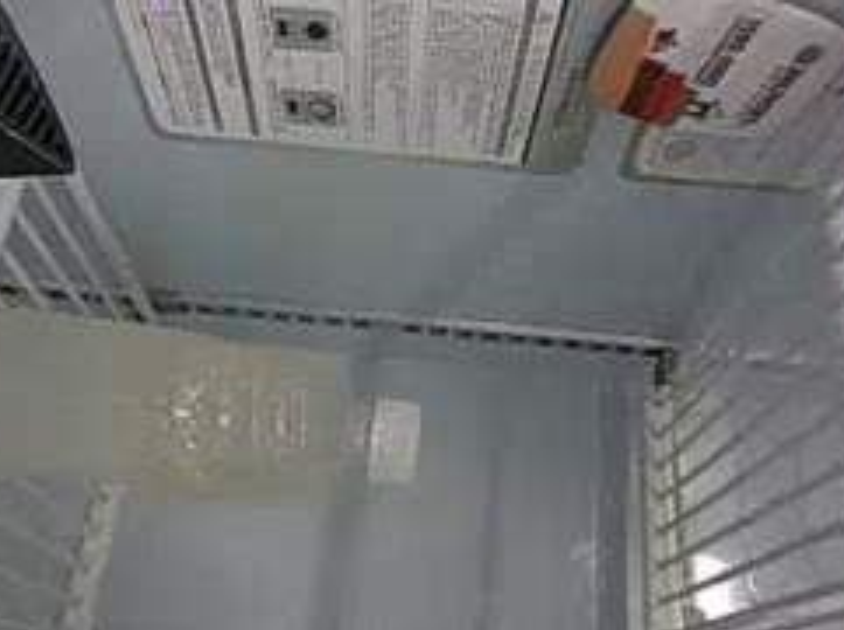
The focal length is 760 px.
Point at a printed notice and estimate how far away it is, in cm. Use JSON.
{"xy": [362, 82], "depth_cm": 25.7}
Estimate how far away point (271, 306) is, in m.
0.405
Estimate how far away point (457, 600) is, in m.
0.390
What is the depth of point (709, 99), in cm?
23.9
